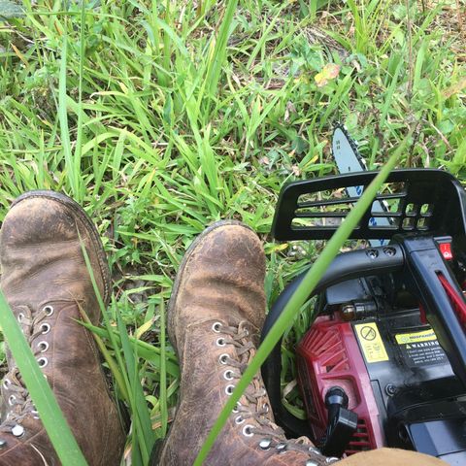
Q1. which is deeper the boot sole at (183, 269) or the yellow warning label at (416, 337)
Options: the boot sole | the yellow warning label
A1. the boot sole

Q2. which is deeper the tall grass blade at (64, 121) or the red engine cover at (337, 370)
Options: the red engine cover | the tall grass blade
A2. the tall grass blade

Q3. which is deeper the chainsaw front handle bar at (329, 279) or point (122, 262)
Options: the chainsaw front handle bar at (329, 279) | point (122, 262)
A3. point (122, 262)

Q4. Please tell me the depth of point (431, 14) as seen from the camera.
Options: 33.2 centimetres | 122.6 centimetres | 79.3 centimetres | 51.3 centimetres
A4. 122.6 centimetres

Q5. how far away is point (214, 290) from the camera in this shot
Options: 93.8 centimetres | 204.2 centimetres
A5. 93.8 centimetres

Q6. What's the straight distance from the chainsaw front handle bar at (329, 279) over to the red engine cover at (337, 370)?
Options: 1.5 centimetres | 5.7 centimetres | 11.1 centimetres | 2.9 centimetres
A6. 11.1 centimetres

